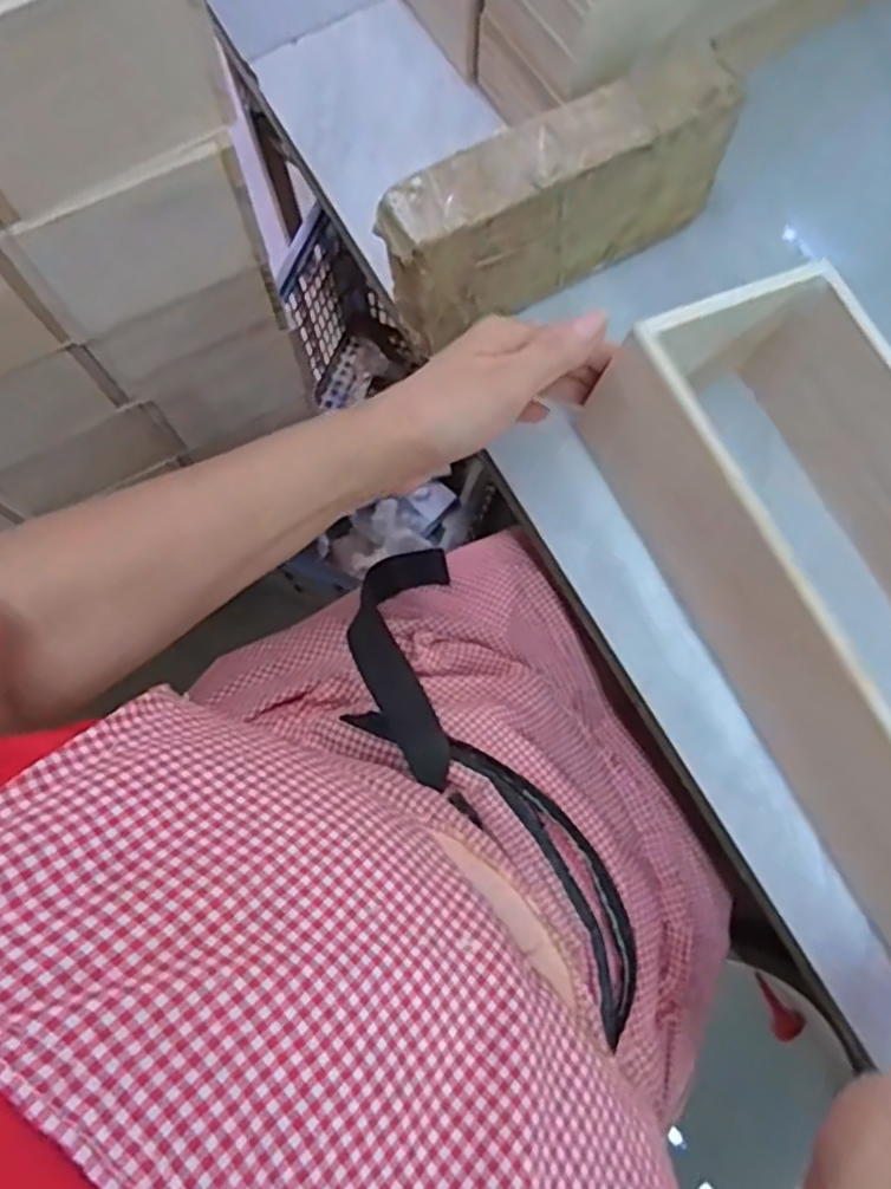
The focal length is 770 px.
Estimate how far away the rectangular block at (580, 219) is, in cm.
45.8
